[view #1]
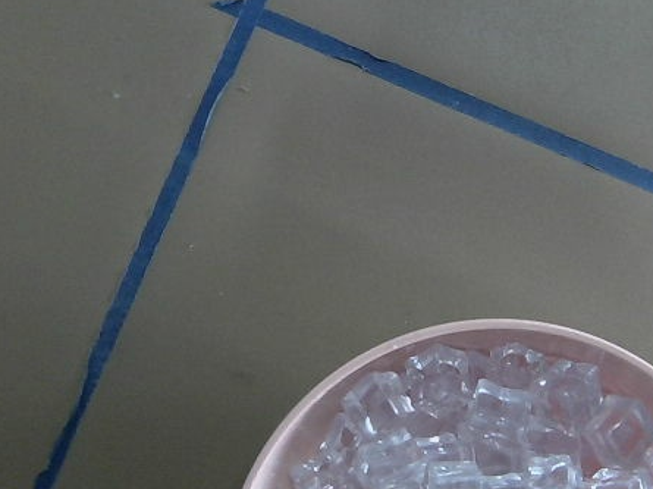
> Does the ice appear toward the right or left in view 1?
right
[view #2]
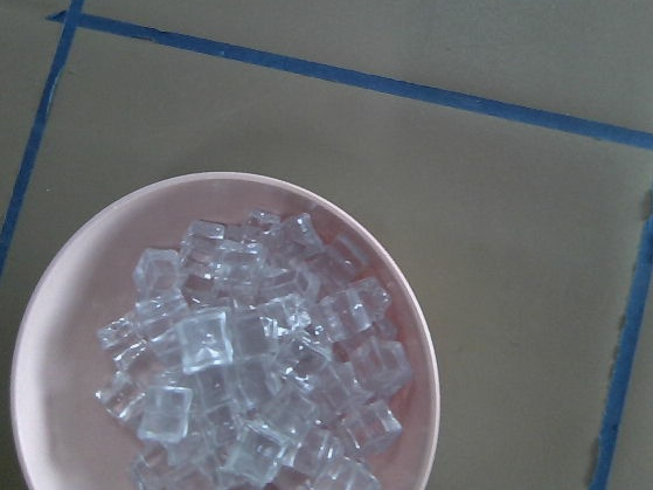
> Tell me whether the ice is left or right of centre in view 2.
left
